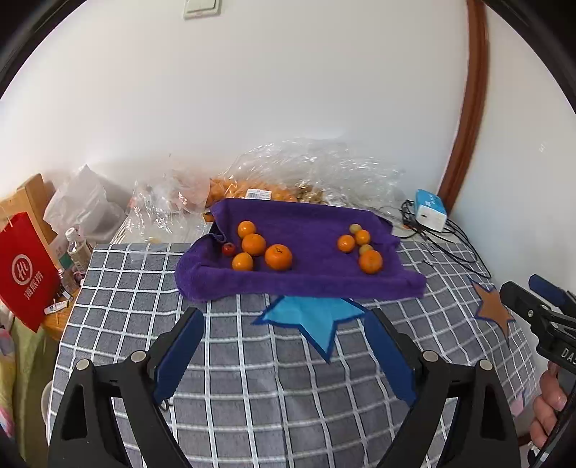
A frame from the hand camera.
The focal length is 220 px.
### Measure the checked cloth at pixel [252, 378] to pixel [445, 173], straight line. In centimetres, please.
81.1 centimetres

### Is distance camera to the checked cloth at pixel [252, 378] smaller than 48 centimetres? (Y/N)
Y

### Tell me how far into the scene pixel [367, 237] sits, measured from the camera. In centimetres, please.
40.3 centimetres

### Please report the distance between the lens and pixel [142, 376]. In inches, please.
2.2 inches

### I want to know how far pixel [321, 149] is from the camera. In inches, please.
20.2 inches

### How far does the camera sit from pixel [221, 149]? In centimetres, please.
50.8 centimetres

